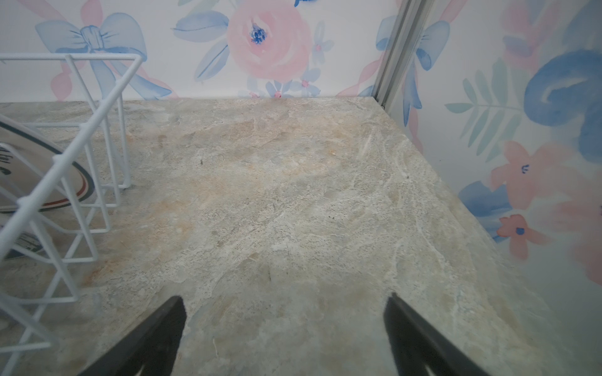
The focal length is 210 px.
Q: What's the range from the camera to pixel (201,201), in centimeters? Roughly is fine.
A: Close to 23 centimeters.
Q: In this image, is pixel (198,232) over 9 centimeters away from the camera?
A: Yes.
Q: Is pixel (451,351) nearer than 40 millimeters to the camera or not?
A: No.
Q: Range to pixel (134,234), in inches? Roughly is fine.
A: I'd say 8 inches.
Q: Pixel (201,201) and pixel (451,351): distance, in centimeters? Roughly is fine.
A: 22 centimeters or so.
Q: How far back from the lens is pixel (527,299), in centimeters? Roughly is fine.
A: Around 18 centimeters.
